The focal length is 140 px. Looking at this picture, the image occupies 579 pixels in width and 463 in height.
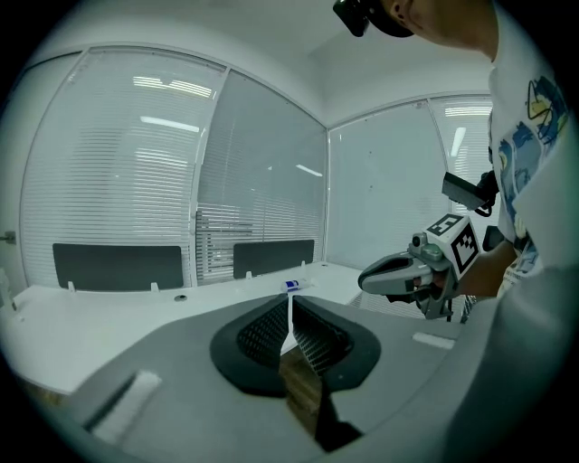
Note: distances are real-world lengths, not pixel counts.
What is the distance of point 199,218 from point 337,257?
4.145 ft

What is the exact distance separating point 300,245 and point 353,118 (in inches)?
57.01

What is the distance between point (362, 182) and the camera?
3.829ft

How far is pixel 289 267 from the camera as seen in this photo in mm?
1121

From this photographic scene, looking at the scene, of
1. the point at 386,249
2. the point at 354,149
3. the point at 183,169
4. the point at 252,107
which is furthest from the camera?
the point at 354,149

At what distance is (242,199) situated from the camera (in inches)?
33.83

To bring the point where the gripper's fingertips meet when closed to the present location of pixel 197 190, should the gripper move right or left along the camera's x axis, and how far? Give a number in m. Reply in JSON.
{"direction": "left", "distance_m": 0.516}

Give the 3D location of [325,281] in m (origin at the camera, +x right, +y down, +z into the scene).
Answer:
(0.253, 0.371, 0.915)

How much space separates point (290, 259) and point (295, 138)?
1091 mm

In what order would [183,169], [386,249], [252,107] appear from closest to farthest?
[183,169]
[252,107]
[386,249]

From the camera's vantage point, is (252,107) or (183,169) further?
(252,107)

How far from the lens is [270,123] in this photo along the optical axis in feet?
3.09

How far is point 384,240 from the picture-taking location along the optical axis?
103.2 cm

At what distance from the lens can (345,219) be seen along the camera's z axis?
130.8 centimetres

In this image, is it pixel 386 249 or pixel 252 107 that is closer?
pixel 252 107

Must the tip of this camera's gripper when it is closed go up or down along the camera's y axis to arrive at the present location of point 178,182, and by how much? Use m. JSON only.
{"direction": "up", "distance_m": 0.307}

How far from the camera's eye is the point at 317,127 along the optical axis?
4.430ft

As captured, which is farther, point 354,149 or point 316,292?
point 354,149

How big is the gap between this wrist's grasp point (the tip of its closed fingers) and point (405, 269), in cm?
16.7

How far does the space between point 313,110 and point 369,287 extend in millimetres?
1788

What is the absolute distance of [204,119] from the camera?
0.62 metres

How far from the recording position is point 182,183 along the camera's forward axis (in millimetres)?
610

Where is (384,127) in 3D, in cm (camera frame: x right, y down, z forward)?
(89.6, -96.2, 94.9)

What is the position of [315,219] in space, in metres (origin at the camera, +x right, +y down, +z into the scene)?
(0.262, -0.102, 1.367)

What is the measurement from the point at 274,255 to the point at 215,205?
21.20 inches

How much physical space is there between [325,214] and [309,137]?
839 millimetres

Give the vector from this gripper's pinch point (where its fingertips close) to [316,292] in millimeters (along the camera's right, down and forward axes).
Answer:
(149, 320, 644)
